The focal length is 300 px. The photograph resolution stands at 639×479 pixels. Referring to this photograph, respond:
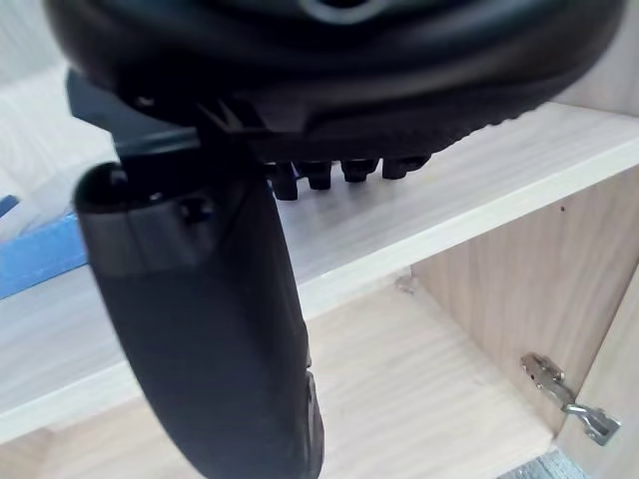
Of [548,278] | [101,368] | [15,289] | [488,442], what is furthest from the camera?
[488,442]

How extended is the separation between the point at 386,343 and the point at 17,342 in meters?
0.402

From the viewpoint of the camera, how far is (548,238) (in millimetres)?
227

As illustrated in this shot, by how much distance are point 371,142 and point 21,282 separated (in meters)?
0.256

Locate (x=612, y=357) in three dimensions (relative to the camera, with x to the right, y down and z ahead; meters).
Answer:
(0.208, 0.083, 0.216)

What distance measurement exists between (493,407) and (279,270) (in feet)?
1.319

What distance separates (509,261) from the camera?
280 millimetres

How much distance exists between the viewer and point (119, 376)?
103 millimetres

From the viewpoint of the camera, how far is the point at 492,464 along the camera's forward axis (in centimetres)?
32.2

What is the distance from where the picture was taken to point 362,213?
13.5 centimetres

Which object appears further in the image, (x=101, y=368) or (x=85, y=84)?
(x=101, y=368)

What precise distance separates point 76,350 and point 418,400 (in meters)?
0.376

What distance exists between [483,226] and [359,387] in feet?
1.207

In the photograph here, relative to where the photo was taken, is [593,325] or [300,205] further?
[593,325]

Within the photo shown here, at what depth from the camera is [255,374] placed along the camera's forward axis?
6.1cm

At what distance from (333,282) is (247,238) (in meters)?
0.059

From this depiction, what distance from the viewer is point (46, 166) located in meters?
0.363

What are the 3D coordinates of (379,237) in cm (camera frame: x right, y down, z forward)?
(2.1, -0.3, 11.6)

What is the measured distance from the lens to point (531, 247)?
0.247 metres

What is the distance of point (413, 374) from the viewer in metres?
0.407

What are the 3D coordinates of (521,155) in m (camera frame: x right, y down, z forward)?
(0.087, -0.039, 0.133)

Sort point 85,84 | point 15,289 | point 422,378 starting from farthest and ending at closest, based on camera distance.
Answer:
point 422,378
point 15,289
point 85,84

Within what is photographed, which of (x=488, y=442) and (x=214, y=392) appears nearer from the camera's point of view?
(x=214, y=392)
